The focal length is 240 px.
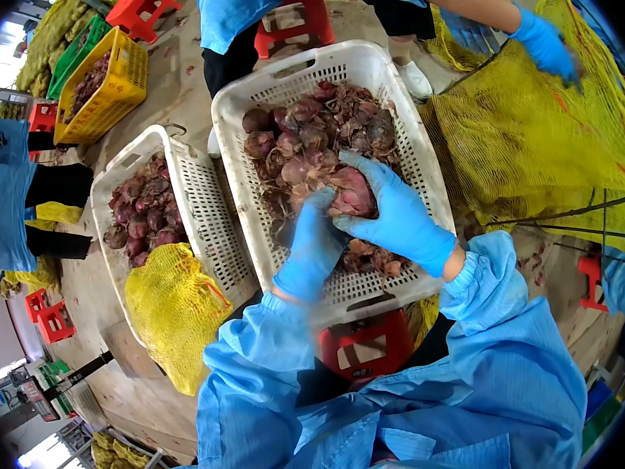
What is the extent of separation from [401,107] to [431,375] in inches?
21.14

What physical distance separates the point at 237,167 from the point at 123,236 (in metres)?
0.463

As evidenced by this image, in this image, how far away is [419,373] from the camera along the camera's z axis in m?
0.357

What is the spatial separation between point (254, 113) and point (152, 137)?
11.71 inches

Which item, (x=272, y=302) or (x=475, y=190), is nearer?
(x=272, y=302)

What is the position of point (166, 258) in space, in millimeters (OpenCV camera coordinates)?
(-348, 60, 496)

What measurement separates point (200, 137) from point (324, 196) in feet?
2.464

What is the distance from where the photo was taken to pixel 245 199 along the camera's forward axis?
0.500 metres

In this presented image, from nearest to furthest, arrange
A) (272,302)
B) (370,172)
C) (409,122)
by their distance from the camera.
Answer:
1. (370,172)
2. (272,302)
3. (409,122)

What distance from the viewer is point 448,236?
0.255m

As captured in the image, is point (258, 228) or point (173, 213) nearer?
point (258, 228)

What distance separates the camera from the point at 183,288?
18.76 inches

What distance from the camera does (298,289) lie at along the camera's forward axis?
29.4 cm

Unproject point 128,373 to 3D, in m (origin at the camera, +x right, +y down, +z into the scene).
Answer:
(-1.011, 0.785, 0.871)

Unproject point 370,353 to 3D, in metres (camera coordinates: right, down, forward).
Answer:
(0.213, 0.433, 0.785)

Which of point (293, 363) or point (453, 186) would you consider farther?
point (453, 186)

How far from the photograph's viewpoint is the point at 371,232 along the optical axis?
0.267 meters

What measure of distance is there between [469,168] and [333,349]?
0.630 m

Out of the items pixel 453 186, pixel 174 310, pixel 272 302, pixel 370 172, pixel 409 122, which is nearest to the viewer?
pixel 370 172

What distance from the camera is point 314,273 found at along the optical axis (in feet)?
0.967

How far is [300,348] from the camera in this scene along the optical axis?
27.8 cm

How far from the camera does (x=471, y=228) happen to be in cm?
69.5

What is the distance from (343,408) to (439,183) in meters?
0.473
